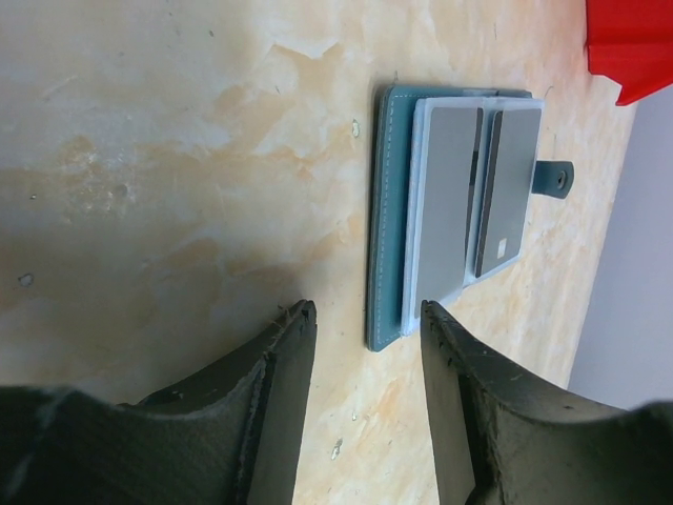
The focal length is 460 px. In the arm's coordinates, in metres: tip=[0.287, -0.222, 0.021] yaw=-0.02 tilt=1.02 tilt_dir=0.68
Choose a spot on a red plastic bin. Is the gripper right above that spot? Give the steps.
Red plastic bin: at (648, 34)
Where the gripper would land: (324, 298)
Gap right in the picture ≈ 0.294 m
Gap up in the picture ≈ 0.120 m
Picture right, in the arm's axes = (cos(yaw), sin(yaw)) = (cos(-0.02), sin(-0.02)) = (1.000, -0.020)
Picture up, in the arm's axes = (-sin(yaw), cos(yaw)) = (0.020, 1.000)
Move = gap right × picture right + gap up × picture up = 0.294 × (1.000, -0.020) + 0.120 × (0.020, 1.000) = (0.296, 0.114) m
New position = tip + move = (0.287, -0.222) + (0.296, 0.114) = (0.583, -0.108) m
Distance to move = √(0.296² + 0.114²) = 0.317 m
Lined up (within 0.02 m)? 0.317 ≥ 0.02, so no
